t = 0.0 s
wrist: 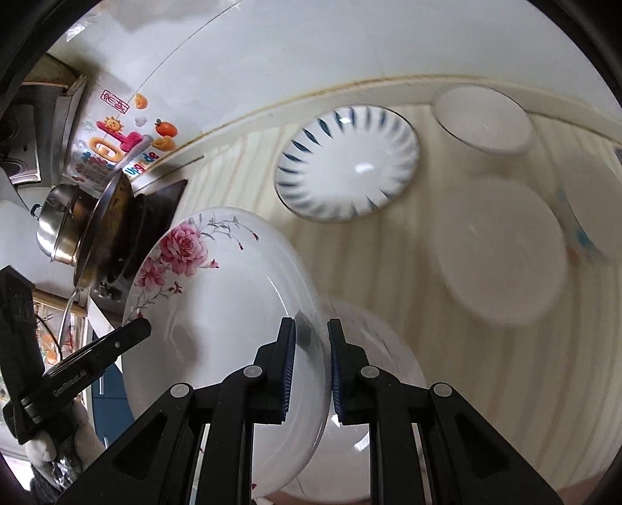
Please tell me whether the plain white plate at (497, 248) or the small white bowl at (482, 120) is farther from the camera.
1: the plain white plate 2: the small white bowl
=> 2: the small white bowl
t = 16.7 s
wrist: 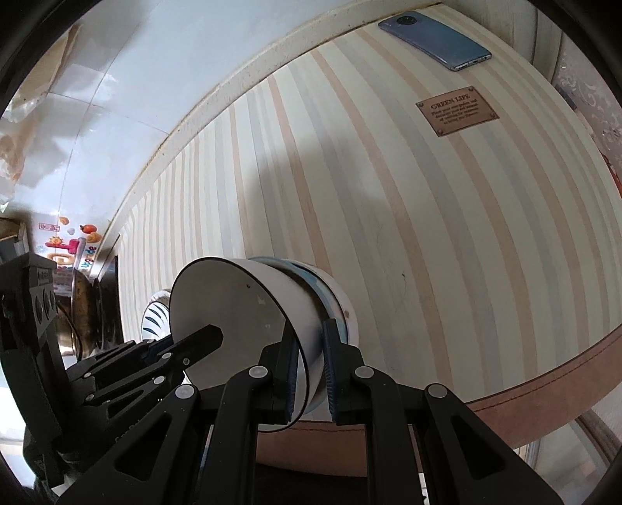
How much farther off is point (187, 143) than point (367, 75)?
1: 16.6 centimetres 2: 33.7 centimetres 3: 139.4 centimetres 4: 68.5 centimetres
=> 1: 16.6 centimetres
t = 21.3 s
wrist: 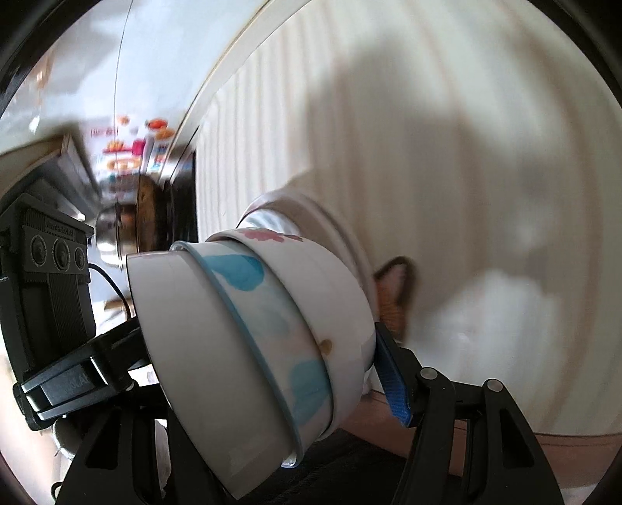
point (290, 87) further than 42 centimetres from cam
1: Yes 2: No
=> 2: No
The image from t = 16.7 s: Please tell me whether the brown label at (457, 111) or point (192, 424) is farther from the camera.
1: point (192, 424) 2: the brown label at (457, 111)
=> 2: the brown label at (457, 111)
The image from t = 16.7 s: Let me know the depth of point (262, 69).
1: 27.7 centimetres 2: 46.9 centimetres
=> 1: 27.7 centimetres
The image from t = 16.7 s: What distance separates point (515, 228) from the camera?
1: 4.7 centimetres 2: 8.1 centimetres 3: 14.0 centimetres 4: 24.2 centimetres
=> 3: 14.0 centimetres
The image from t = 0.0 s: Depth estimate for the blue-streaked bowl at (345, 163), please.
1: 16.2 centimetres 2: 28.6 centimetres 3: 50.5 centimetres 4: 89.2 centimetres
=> 2: 28.6 centimetres
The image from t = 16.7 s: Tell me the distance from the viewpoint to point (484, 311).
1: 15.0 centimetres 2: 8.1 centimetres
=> 1: 15.0 centimetres
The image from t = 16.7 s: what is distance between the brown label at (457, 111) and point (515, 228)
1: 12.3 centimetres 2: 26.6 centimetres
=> 1: 12.3 centimetres
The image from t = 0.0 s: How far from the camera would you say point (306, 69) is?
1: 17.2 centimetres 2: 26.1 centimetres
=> 2: 26.1 centimetres
